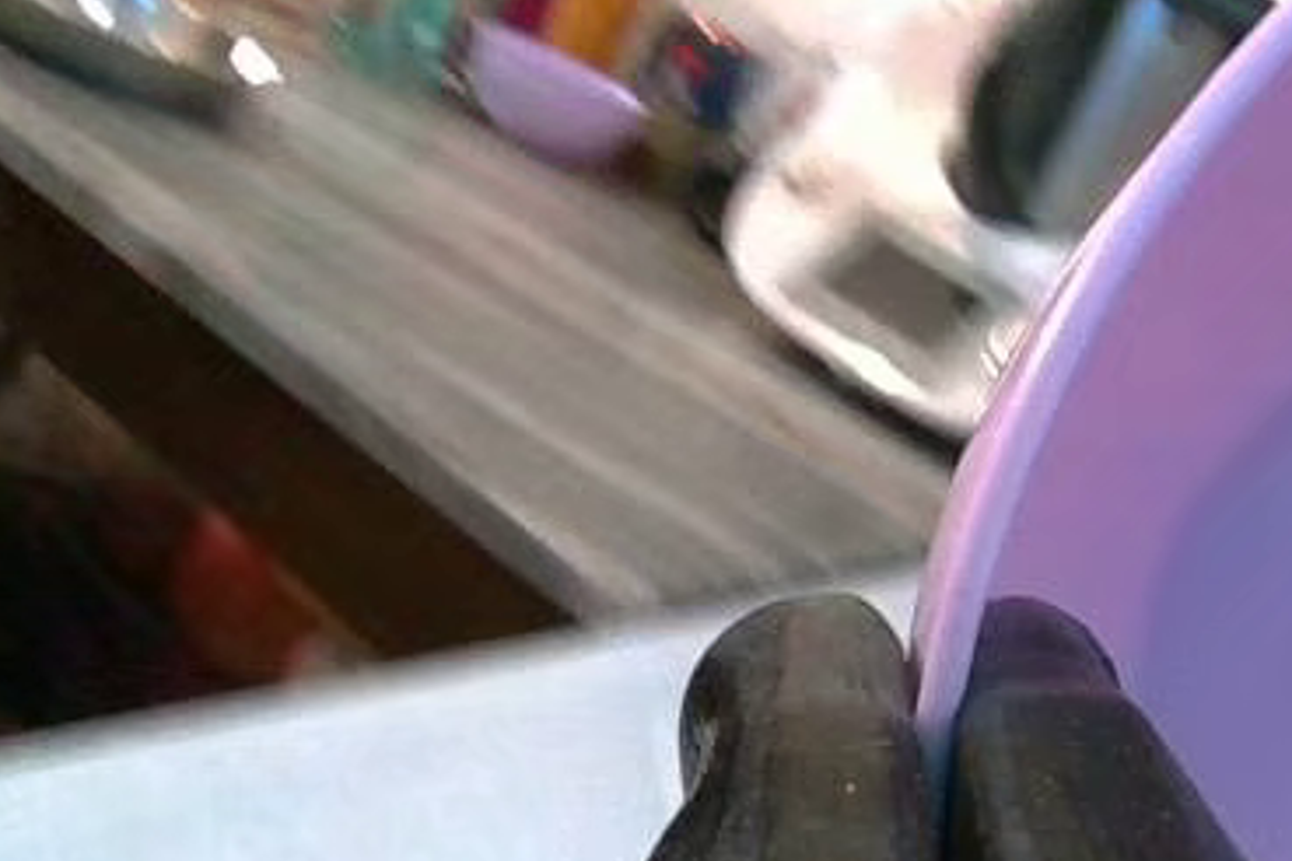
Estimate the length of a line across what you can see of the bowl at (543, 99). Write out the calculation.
Physical span ≈ 12.5 cm
Opposite edges: (469, 60), (624, 142)
Apparent span = sqrt((624 - 469)^2 + (142 - 60)^2) = 175 px
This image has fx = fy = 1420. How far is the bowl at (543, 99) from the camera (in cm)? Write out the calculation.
Depth = focal length * physical span / apparent span = 1420 * 12.5 / 175 = 101.4 cm
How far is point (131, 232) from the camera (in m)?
0.530
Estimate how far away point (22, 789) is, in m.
0.241
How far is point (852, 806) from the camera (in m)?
0.069
